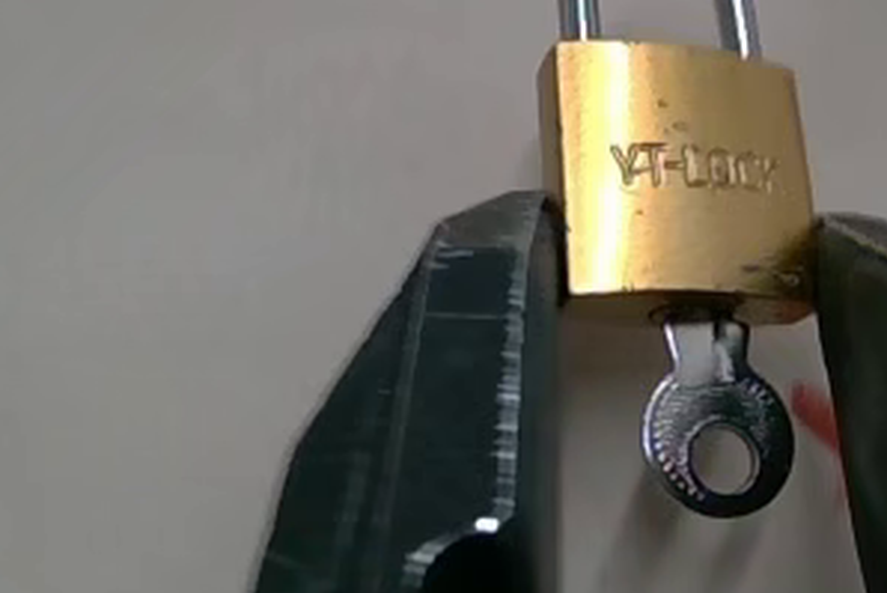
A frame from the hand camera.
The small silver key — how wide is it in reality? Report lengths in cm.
1.3 cm

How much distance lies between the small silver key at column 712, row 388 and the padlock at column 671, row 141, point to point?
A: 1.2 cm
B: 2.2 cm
B

